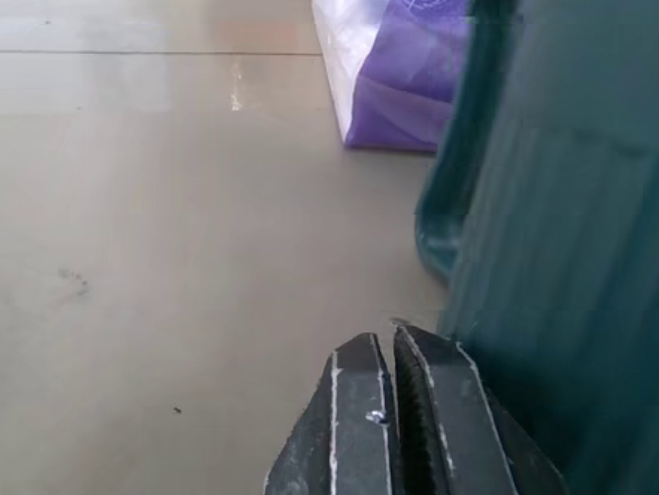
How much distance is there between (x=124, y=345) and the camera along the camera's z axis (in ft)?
0.385

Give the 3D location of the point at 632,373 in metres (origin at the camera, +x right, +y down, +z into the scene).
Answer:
(0.035, 0.015, 0.067)

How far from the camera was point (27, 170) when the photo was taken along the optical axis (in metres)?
0.152

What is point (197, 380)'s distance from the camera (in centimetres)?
11.2

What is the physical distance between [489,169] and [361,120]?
0.276 feet

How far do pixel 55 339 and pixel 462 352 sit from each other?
0.269ft

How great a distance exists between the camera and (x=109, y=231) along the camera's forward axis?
0.139 m

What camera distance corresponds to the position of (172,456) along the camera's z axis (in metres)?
0.101

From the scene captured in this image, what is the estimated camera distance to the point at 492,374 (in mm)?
82

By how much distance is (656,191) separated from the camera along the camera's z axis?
2.42 inches

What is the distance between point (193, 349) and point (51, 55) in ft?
0.435

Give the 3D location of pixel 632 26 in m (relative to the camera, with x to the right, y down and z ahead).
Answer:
(0.032, -0.023, 0.063)

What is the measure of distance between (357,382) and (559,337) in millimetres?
26

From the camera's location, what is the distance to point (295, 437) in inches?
2.68

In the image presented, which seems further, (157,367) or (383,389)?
(157,367)

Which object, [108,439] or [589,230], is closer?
[589,230]

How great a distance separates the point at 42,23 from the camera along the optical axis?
0.212 meters

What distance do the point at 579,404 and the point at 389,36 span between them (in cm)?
10.6

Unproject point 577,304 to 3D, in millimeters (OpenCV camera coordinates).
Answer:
(29, 7, 69)

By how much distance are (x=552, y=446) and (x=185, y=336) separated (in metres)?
0.074

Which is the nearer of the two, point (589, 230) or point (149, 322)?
point (589, 230)

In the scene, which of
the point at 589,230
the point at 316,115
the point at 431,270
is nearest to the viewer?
the point at 589,230

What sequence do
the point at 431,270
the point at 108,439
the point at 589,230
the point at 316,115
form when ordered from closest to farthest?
the point at 589,230 < the point at 108,439 < the point at 431,270 < the point at 316,115
